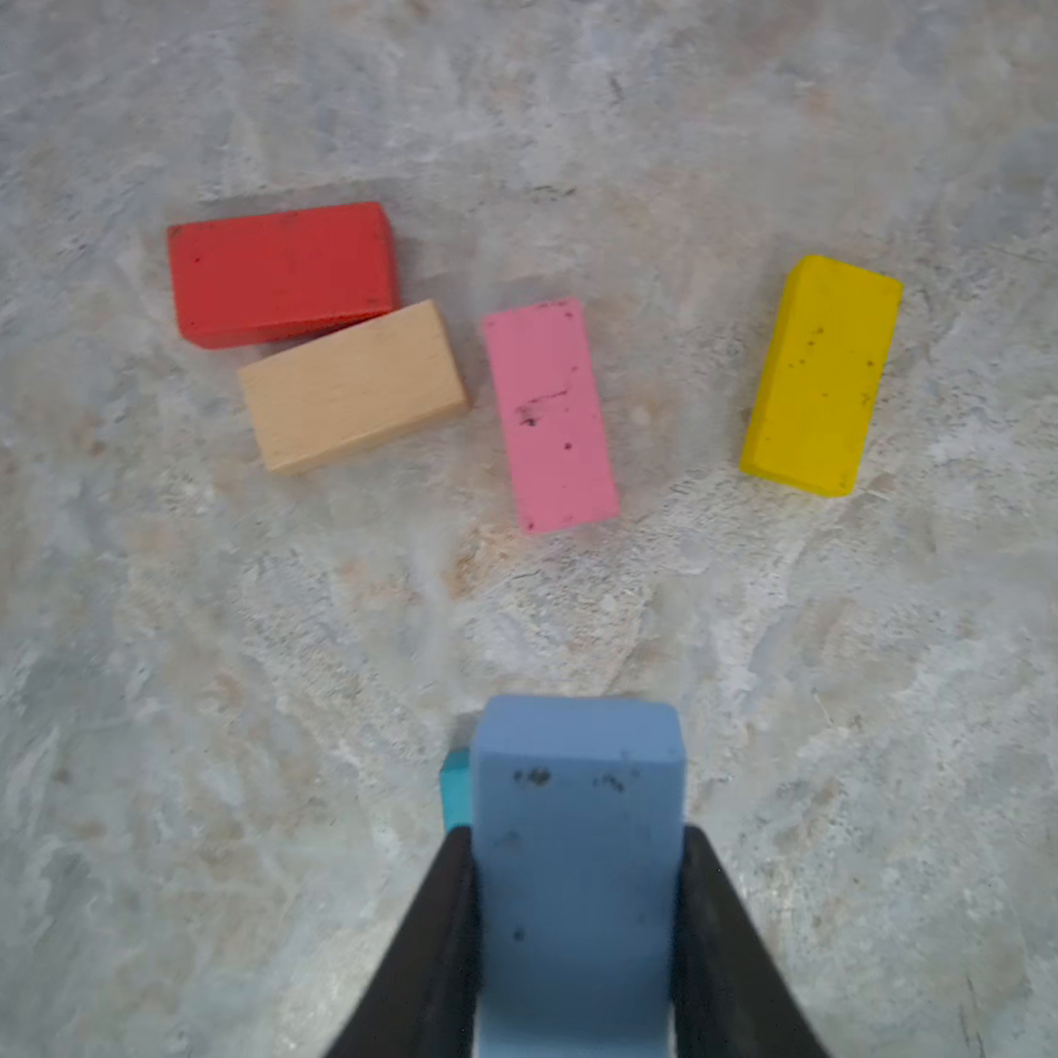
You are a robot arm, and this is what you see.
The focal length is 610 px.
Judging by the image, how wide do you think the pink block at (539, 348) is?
approximately 29 mm

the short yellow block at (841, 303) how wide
approximately 33 mm

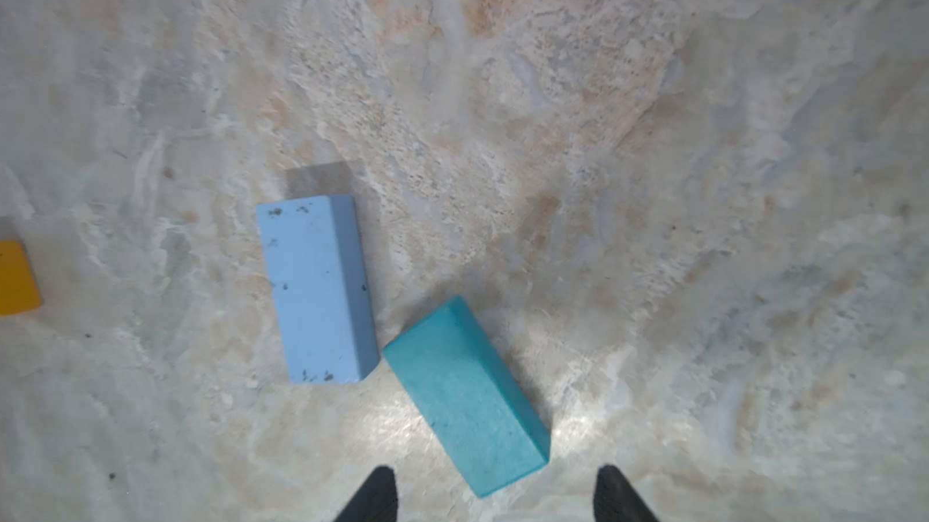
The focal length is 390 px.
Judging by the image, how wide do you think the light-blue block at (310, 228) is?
approximately 31 mm

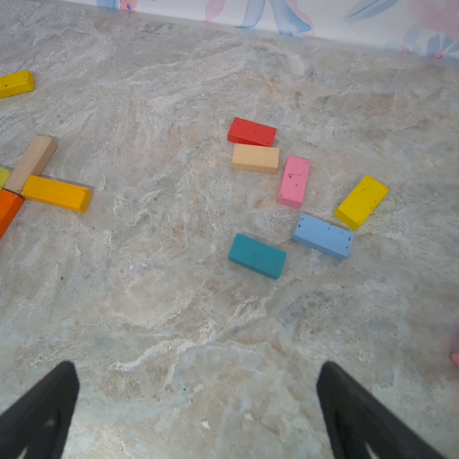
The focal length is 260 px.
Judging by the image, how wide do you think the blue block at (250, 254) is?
approximately 31 mm

